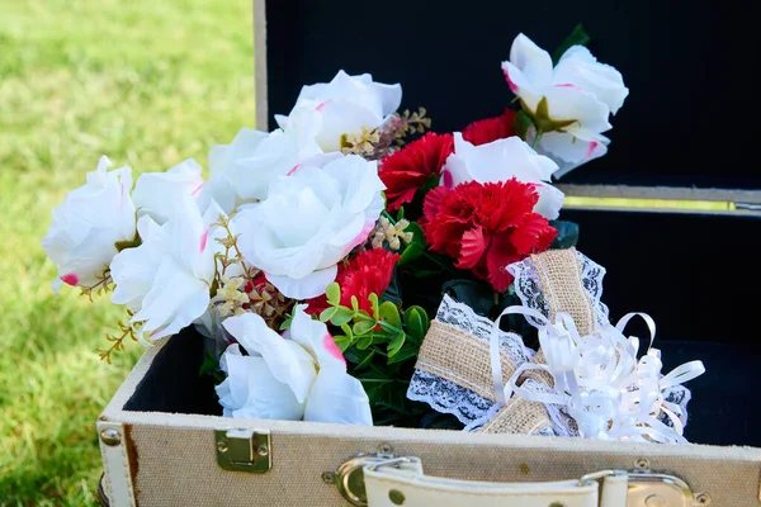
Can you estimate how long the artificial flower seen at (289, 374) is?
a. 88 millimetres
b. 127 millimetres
a

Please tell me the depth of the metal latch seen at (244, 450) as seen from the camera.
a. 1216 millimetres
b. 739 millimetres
b

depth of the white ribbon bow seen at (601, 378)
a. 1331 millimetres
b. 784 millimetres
b

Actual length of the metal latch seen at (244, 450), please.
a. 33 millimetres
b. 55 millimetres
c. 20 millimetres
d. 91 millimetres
a

